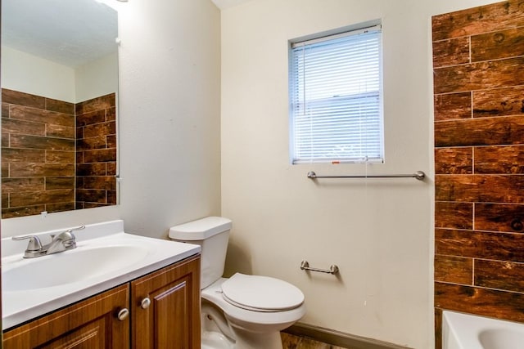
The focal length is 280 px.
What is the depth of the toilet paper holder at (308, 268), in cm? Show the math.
Opposite edges: (300, 265), (339, 270)
Actual size: about 25.0 cm
Size in pixels = sqrt((339 - 300)^2 + (270 - 265)^2) = 39 px
Depth = focal length * actual size / size in pixels = 280 * 25.0 / 39 = 179.5 cm
